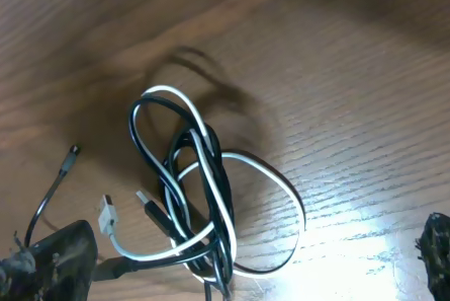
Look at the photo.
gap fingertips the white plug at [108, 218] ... 21 cm
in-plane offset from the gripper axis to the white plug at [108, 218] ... left 12 cm and down 10 cm
